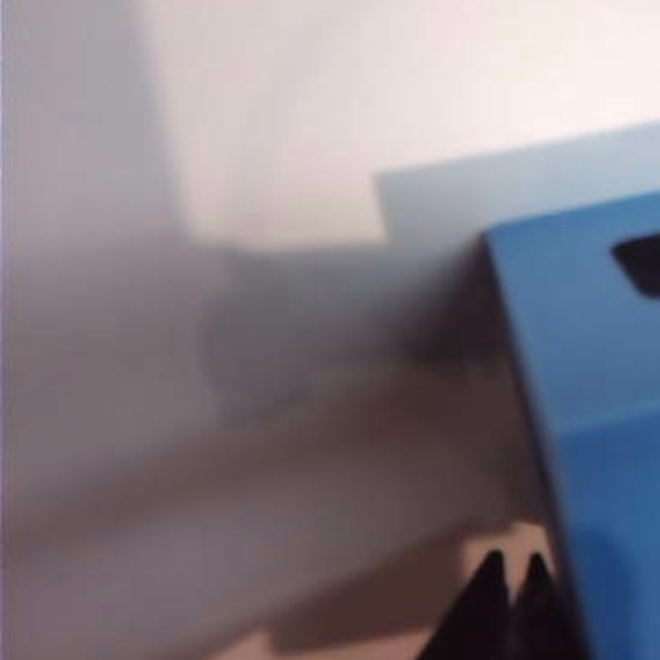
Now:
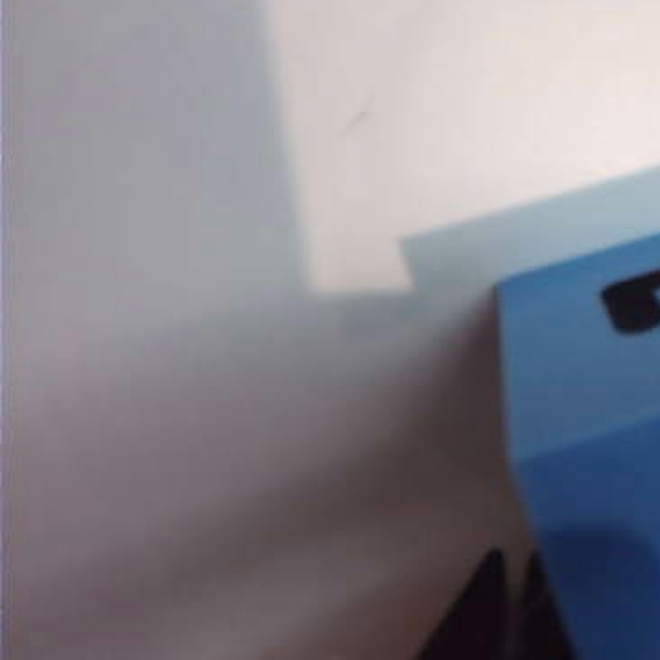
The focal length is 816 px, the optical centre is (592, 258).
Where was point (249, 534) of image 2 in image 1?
[368, 401]
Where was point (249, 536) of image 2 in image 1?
[368, 403]
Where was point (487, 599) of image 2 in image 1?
on the gripper
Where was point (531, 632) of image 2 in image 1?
on the gripper
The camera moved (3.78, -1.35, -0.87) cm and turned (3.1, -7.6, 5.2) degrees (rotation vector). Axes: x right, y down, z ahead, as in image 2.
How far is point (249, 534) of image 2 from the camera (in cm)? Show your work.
Same point in image 1: (368, 401)
Lens distortion: small
Corrected for the turn = (368, 401) rotated by (-3.1, 7.6, -5.2) degrees = (494, 457)
Parallax in x = 494 - 249 = 245 px
Pixels from centre = 494 - 592 = -98 px
Depth = (focal length * move right - pixels from centre * move ahead) / parallax = (816 * 3.78 - (-98) * (-0.87)) / 245 = (3084.48 - 85.26) / 245 = 2999.22 / 245 = 12.2 cm
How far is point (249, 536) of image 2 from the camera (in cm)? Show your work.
Same point in image 1: (368, 403)
Lens distortion: small
Corrected for the turn = (368, 403) rotated by (-3.1, 7.6, -5.2) degrees = (495, 459)
Parallax in x = 495 - 249 = 246 px
Pixels from centre = 495 - 592 = -97 px
Depth = (focal length * move right - pixels from centre * move ahead) / parallax = (816 * 3.78 - (-97) * (-0.87)) / 246 = (3084.48 - 84.39) / 246 = 3000.09 / 246 = 12.2 cm
